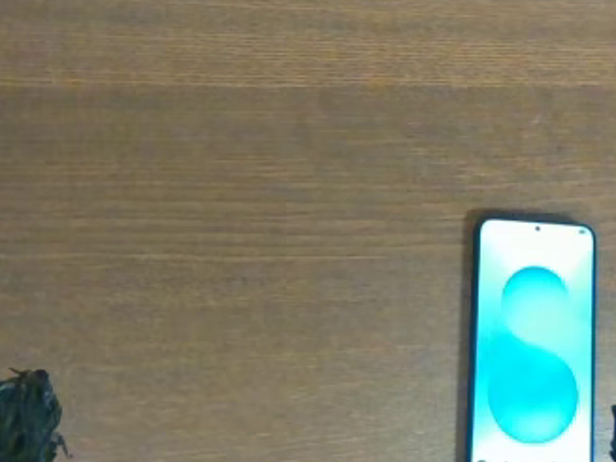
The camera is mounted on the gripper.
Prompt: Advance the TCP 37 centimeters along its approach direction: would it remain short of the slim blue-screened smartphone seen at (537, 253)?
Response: Nope

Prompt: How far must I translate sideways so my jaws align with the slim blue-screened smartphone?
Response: Right: 11.5 centimeters

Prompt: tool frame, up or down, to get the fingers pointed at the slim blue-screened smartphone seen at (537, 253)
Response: Down

